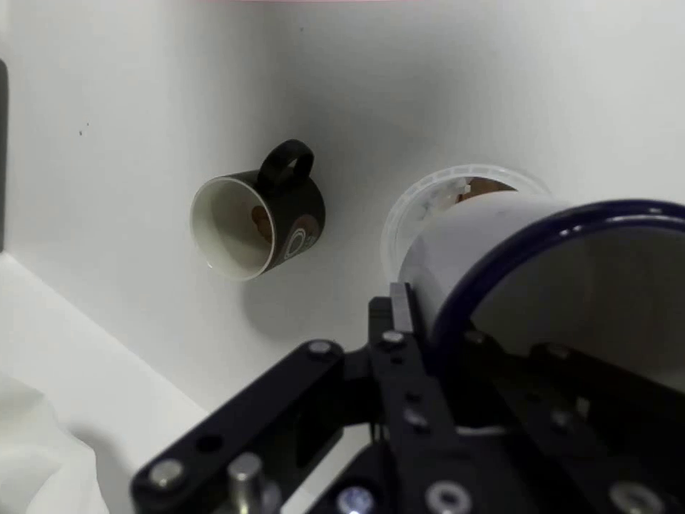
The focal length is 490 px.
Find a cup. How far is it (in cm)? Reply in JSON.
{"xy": [256, 220], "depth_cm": 49.2}
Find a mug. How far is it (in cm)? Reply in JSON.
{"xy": [561, 268], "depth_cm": 19.5}
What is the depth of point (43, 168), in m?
0.653
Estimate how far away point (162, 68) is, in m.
0.510
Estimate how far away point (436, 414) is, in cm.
9.2
